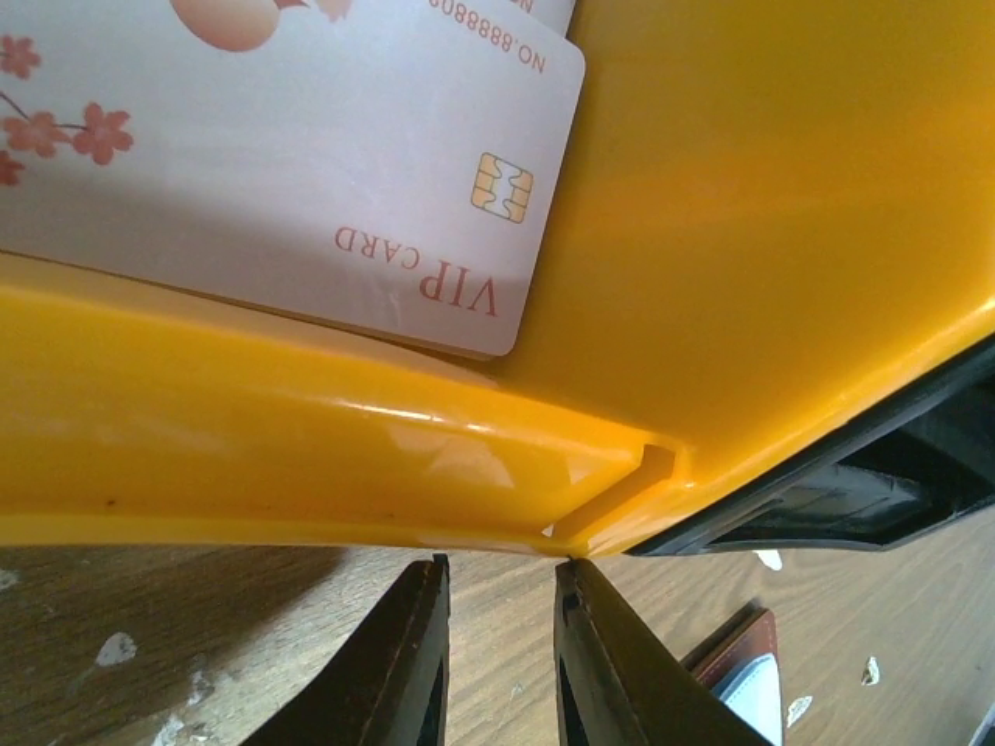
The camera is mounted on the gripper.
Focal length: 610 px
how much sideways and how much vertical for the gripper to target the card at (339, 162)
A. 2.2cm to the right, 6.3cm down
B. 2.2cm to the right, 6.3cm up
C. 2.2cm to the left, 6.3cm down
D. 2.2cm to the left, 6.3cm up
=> D
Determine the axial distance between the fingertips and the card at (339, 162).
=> 1.7cm
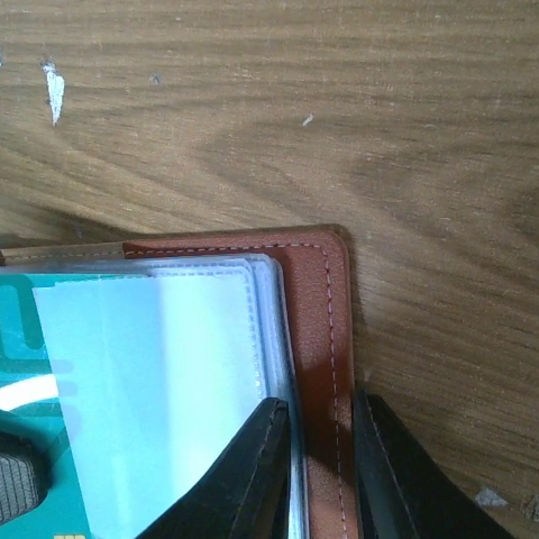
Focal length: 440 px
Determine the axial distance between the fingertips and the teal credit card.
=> 1.7cm
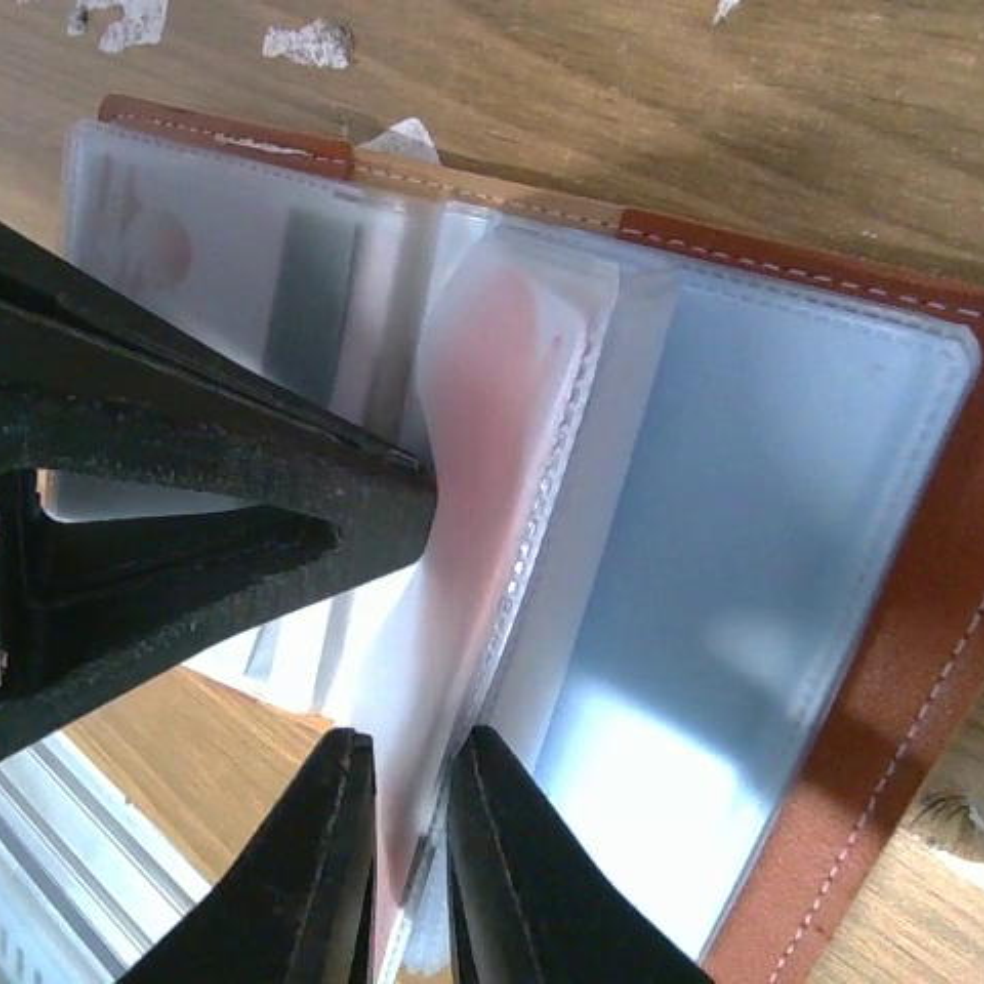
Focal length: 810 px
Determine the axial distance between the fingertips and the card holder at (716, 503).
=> 1.8cm
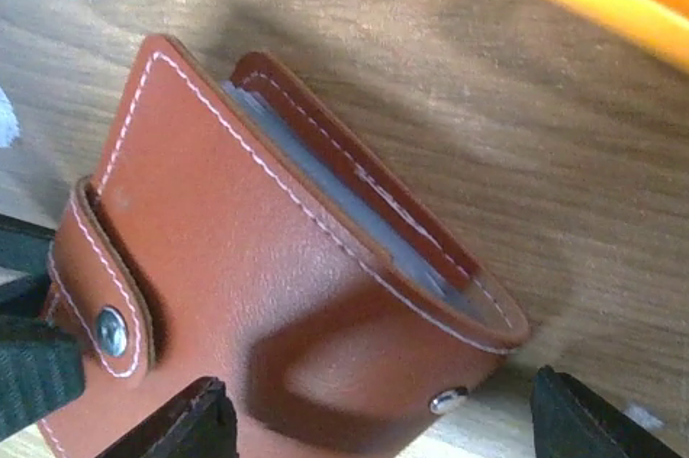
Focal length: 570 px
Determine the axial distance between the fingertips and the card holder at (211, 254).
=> 1.2cm
